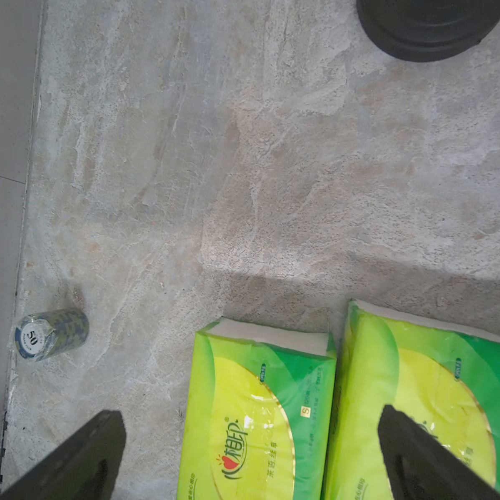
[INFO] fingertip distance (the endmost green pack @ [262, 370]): 8.1 cm
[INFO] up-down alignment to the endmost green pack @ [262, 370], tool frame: 4.7 cm down
